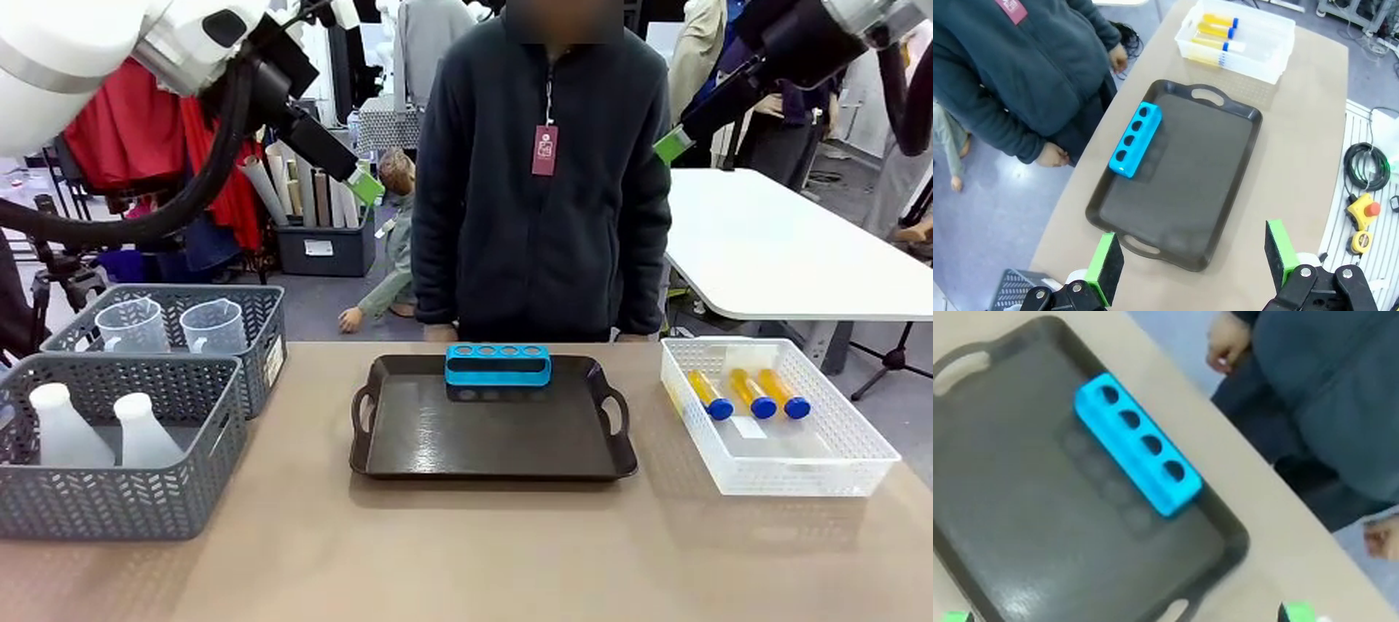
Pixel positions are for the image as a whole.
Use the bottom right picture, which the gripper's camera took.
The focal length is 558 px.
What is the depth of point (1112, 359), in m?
0.702
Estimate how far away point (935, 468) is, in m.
0.623
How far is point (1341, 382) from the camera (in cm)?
61.6
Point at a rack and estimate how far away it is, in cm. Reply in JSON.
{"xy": [1136, 442], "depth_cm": 59.5}
